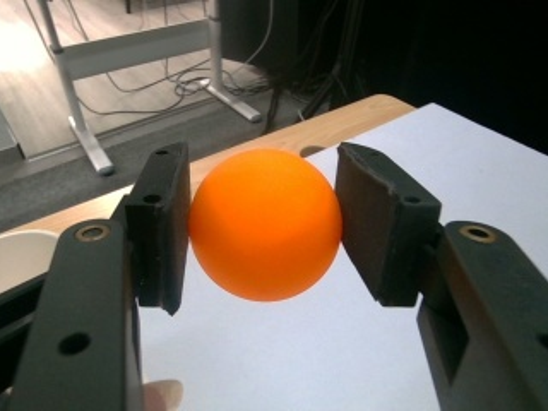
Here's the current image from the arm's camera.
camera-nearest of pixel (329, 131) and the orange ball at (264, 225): orange ball at (264, 225)
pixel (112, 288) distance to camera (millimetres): 59
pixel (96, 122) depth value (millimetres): 1817
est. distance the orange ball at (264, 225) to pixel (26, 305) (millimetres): 58
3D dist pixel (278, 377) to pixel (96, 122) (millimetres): 1865
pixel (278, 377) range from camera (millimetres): 291
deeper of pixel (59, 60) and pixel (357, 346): pixel (59, 60)
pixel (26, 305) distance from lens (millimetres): 70
